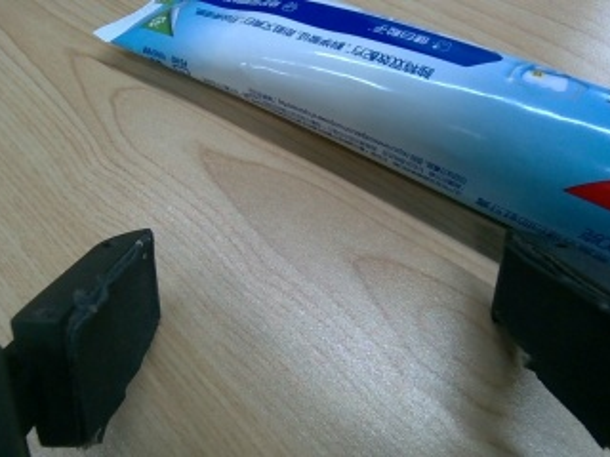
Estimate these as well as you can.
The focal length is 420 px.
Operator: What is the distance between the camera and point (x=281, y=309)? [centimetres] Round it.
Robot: 10 cm
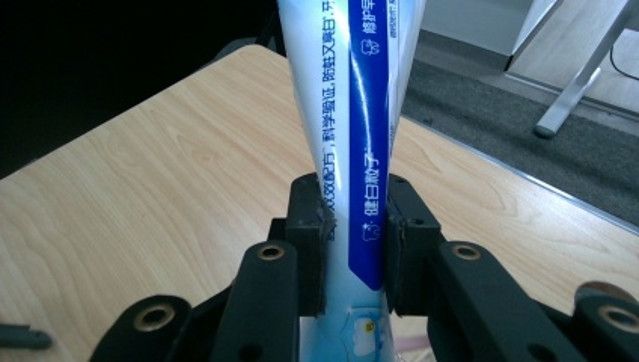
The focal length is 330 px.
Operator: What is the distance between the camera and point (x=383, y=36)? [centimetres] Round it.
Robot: 8 cm
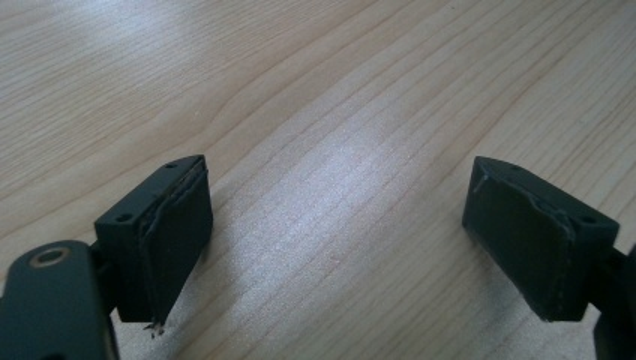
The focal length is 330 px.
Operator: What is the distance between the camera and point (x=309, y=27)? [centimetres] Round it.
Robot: 14 cm
